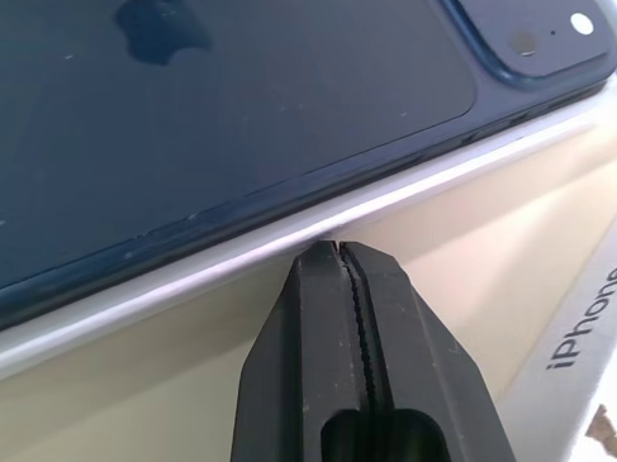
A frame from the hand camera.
Operator: Is the distance from the camera to the phone at <148, 85> greater than the distance to pixel <490, 290>? (Y/N)
Robot: N
Operator: Is the distance from the camera to pixel <369, 325> greater than the distance to pixel <432, 132>? (Y/N)
Robot: N
Operator: Is the distance from the camera to pixel <523, 346> greater than the distance to pixel <24, 461>? (Y/N)
Robot: Y
Operator: How far would I have to move to get from the phone at <148, 85> to pixel <24, 461> in a straight line, in m?
Robot: My estimate is 0.069 meters.
Operator: Report the depth value at pixel <193, 36>. I need it in m.
Robot: 0.089 meters.
Operator: What distance separates pixel <293, 298> from the camera, in m?
Robot: Around 0.073 meters.
